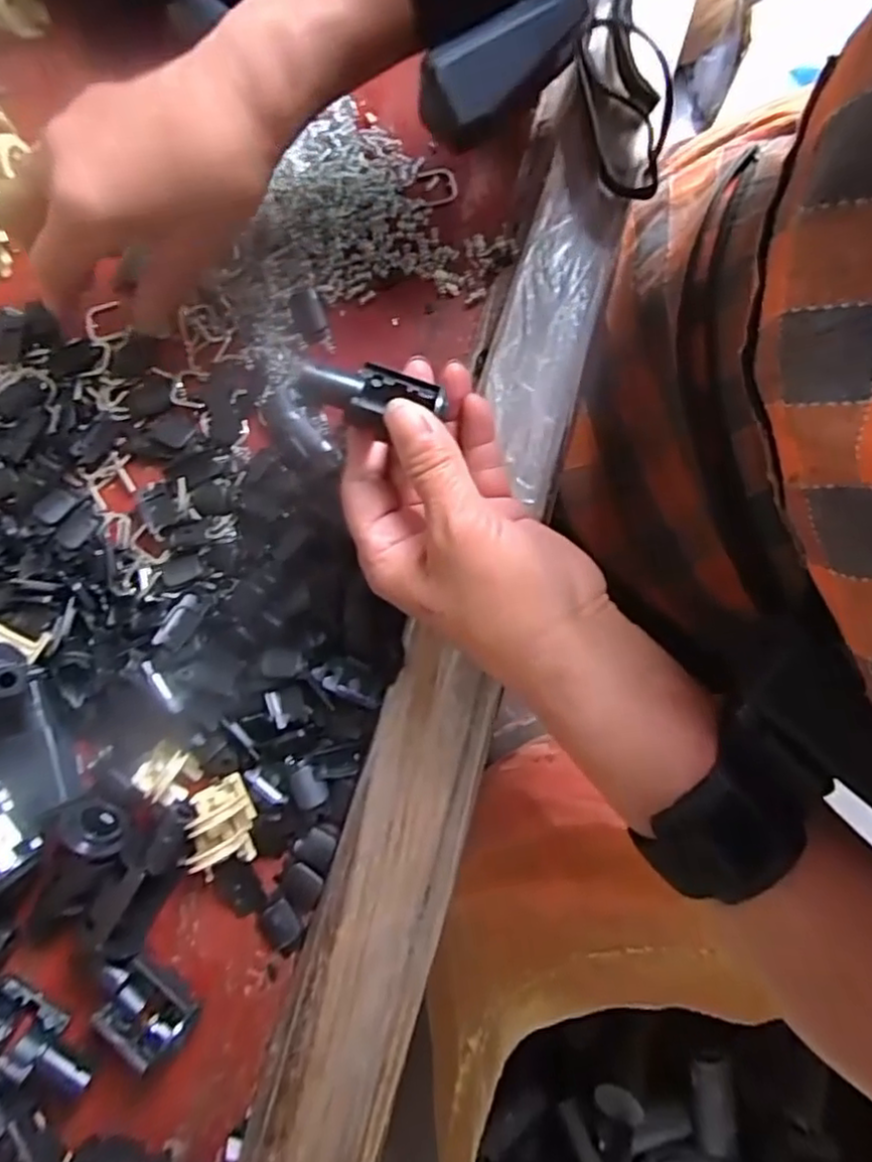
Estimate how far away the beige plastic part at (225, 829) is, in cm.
25.9
